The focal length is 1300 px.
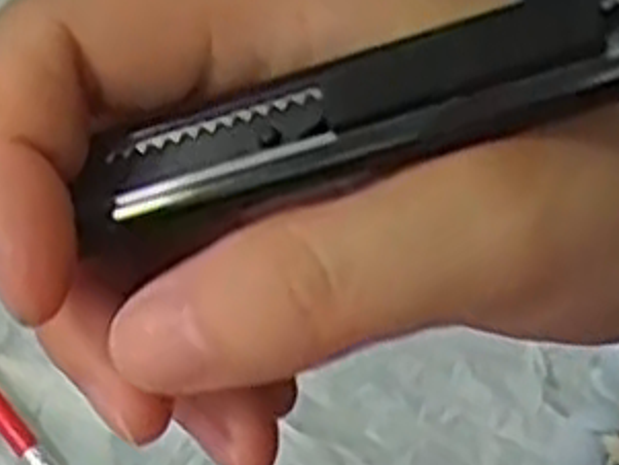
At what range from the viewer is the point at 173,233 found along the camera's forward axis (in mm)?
171

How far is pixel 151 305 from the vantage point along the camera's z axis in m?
0.16

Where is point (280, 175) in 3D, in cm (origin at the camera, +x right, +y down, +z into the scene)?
(-0.4, -0.7, 16.6)

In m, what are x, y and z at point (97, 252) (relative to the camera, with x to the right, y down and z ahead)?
(-0.028, 0.003, 0.174)

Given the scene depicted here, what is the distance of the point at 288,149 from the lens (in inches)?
6.50

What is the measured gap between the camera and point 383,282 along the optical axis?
15.4cm

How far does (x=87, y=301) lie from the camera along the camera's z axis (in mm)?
175

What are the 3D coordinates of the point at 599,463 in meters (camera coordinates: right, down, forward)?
(0.071, 0.056, 0.313)

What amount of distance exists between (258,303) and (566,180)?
0.04 metres

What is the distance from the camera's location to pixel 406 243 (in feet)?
0.51

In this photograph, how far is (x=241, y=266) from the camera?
0.15 m

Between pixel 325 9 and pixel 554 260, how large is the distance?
1.76 inches

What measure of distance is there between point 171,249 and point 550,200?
50 millimetres

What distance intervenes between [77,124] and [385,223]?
0.04 meters

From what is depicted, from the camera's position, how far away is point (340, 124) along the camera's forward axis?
0.16 m

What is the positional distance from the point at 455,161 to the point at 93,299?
0.05 meters

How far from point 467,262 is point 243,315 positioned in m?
0.03

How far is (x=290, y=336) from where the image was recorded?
154 millimetres
